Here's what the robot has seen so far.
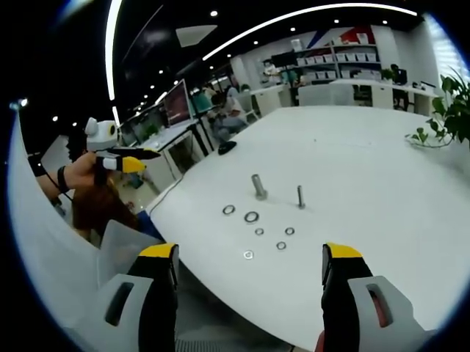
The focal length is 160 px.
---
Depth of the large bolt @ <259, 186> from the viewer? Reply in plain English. It's about 37.7 cm away.
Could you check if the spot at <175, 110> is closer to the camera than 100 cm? Yes
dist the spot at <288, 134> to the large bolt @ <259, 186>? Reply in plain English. It's about 40.3 cm.
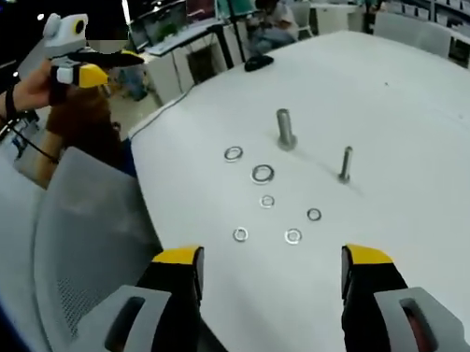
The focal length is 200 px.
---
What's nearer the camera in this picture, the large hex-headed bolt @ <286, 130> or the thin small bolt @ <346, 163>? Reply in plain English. The thin small bolt, I think.
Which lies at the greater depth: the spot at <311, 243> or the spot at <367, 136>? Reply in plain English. It's the spot at <367, 136>.
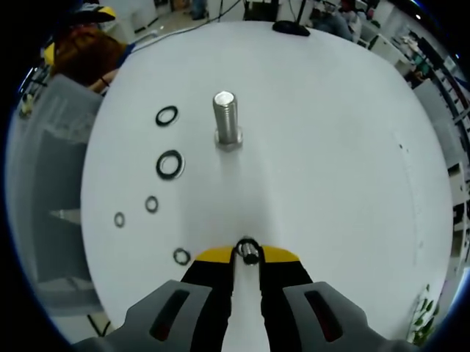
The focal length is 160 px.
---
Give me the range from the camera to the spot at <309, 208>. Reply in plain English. It's about 15.1 cm away.
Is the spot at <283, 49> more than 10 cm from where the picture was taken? Yes
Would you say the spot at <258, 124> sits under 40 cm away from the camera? Yes
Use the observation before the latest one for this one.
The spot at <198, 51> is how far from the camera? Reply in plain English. 184.4 cm.
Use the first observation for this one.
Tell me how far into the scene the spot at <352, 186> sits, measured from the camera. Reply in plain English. Estimated at 31.1 cm.
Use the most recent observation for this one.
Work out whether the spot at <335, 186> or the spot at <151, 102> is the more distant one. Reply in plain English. Farther: the spot at <151, 102>
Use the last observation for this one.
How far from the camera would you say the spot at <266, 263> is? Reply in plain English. Somewhere near 8.0 cm.
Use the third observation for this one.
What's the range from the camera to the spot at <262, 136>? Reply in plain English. 17.3 cm from the camera.
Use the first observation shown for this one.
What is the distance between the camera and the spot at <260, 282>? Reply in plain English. Approximately 22.3 cm.
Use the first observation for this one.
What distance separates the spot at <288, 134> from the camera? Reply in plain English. It's roughly 66.8 cm from the lens.
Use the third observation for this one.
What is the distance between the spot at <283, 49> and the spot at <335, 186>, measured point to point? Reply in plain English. approx 29.4 cm
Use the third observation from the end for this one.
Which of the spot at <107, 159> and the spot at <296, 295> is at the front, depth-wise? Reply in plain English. I'd say the spot at <296, 295>.
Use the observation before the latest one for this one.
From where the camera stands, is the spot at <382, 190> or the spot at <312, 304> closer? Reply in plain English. The nearer one is the spot at <312, 304>.
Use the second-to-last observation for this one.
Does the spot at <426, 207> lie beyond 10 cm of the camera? Yes
